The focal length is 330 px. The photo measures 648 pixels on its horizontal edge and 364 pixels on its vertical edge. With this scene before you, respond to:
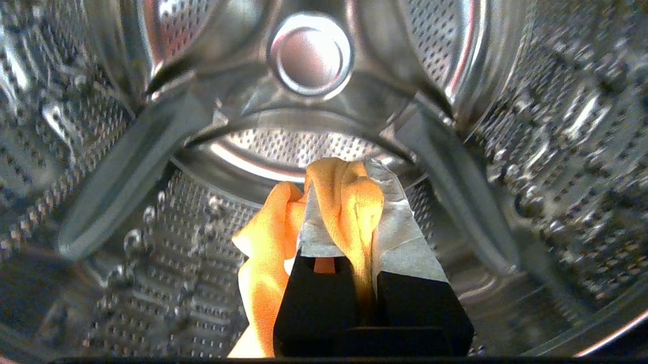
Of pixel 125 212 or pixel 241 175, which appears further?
pixel 241 175

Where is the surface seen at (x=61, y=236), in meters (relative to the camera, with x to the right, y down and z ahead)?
(-0.272, 0.057, 0.332)

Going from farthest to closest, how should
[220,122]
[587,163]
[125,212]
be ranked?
1. [220,122]
2. [125,212]
3. [587,163]

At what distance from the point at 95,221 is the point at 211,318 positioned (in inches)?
7.08

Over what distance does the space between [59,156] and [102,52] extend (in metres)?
0.171

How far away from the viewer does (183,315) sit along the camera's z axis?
1.316 ft

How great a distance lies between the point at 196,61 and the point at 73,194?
10.29 inches

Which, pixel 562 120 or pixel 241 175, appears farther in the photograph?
pixel 241 175

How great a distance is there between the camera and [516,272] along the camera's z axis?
1.149 ft

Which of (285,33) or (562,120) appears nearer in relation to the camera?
(562,120)

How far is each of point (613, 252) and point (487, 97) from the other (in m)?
0.282

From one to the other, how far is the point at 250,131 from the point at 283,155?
0.075 meters

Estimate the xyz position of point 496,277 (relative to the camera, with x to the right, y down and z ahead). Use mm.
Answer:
(192, 109, 362)

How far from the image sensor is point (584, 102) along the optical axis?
320 millimetres

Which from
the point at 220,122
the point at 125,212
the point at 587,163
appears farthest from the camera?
the point at 220,122

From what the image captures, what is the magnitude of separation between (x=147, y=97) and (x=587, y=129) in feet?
1.888

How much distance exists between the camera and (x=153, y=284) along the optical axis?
1.352 feet

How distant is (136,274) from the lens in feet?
1.330

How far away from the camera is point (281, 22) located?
1.557 feet

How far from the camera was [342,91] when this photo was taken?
531 mm

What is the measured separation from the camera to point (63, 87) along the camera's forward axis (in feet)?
1.222

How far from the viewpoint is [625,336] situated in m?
0.192

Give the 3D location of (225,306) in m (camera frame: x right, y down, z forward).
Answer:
(-0.134, 0.168, 0.434)
